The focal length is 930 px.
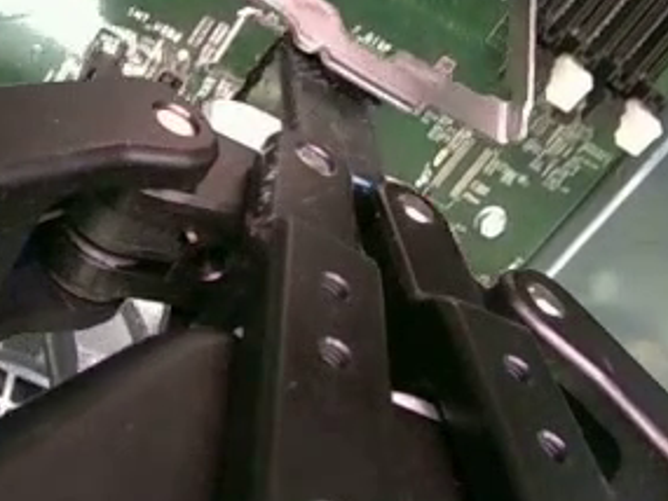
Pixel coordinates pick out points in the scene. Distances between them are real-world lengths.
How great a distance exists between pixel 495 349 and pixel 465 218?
0.135 meters

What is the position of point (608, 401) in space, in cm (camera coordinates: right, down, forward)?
(3.1, 1.7, 11.2)

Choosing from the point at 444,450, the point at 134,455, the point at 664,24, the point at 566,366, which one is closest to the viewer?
the point at 134,455

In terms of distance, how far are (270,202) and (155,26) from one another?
0.331ft

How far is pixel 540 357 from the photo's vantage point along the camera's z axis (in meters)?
0.104

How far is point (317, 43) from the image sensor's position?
0.154m

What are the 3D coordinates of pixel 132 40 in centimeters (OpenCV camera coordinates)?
(-4.4, -4.6, 19.7)

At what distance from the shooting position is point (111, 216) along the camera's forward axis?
0.362 ft

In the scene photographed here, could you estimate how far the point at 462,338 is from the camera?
100mm

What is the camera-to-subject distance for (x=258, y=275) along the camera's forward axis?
0.095 m

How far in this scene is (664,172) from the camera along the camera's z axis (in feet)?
0.722

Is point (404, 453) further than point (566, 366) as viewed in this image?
No

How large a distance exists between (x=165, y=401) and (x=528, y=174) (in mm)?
166

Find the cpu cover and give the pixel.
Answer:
[376,55]

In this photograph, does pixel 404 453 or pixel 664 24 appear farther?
pixel 664 24

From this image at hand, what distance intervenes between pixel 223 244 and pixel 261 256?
0.070 ft

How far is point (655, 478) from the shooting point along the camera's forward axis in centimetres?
10.8

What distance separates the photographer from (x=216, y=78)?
205 millimetres
